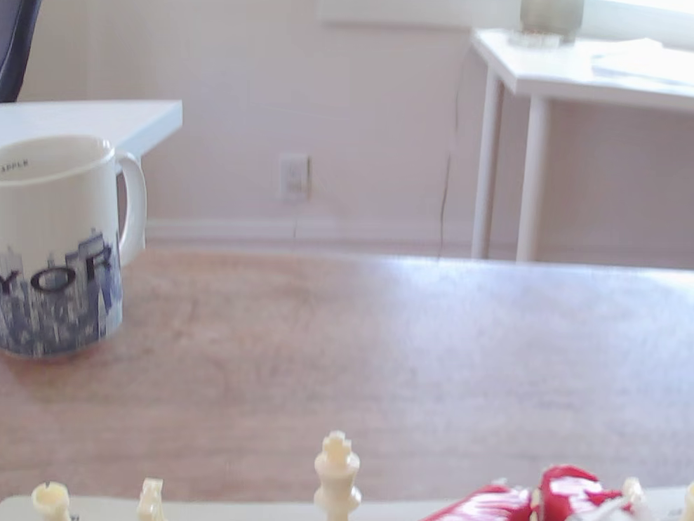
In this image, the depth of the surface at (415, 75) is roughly 7.1 ft.
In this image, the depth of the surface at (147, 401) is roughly 1.4 ft.
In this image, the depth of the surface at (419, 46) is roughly 7.0 ft.
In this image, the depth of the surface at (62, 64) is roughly 7.2 ft.
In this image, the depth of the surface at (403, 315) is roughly 1.7 ft.
